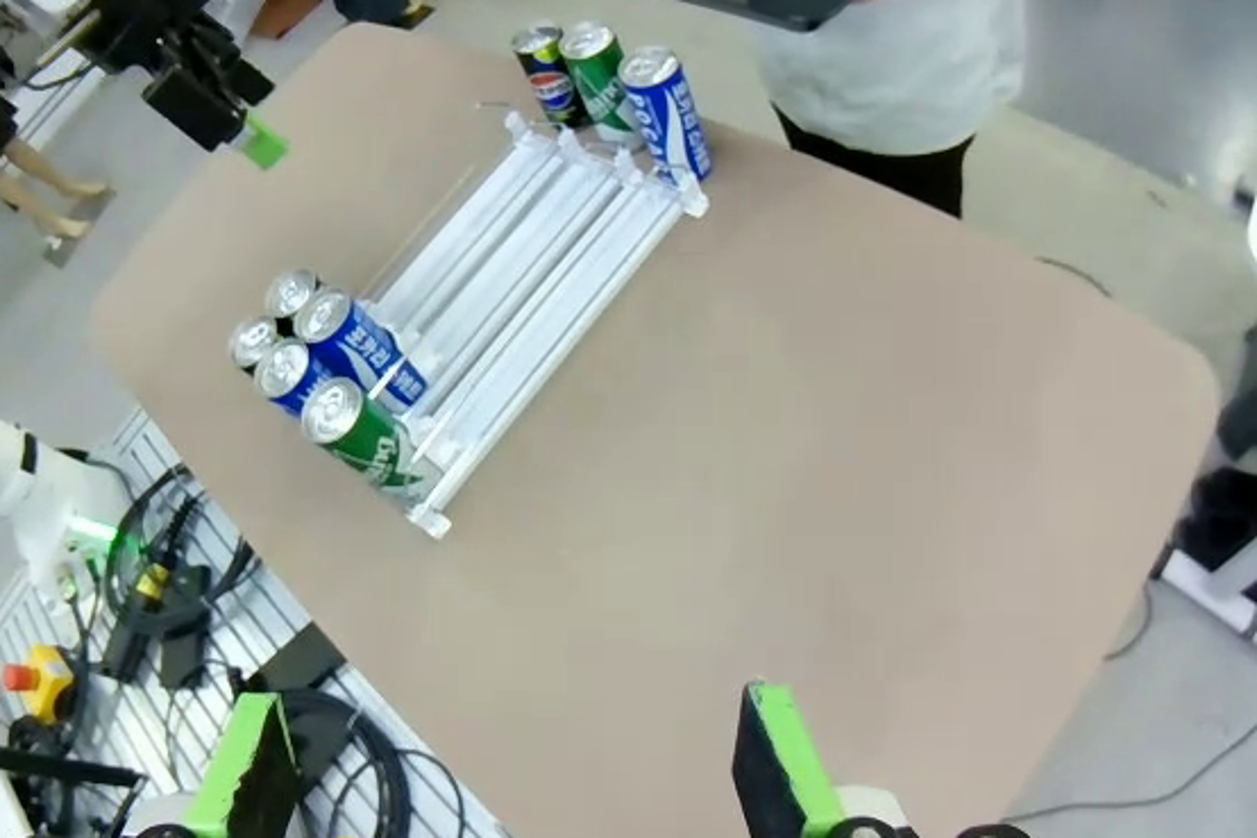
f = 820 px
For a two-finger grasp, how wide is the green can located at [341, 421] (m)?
0.047 m.

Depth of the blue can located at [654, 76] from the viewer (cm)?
62.1 cm.

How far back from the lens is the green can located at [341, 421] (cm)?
57.4 cm.

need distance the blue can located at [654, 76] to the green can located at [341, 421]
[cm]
37.2 cm.

